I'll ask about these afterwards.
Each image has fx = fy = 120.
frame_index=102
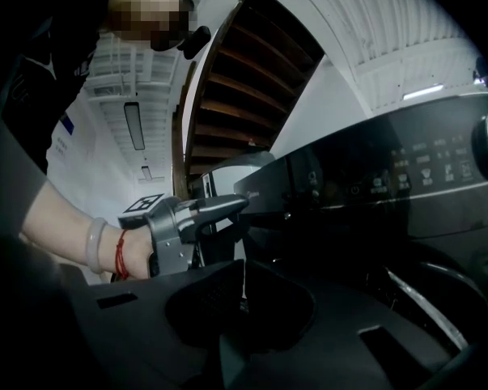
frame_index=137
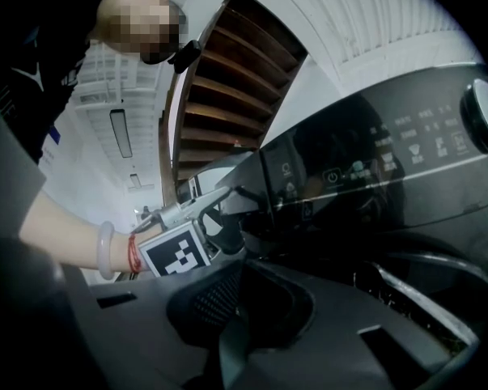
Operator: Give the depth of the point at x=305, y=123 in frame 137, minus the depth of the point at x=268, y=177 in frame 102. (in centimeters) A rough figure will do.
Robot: -11
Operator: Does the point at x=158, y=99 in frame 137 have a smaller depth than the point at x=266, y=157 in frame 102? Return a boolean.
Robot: False
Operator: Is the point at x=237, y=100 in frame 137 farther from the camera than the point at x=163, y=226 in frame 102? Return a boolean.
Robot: True
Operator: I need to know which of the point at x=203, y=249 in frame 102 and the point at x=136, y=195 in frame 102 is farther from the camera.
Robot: point at x=136, y=195 in frame 102
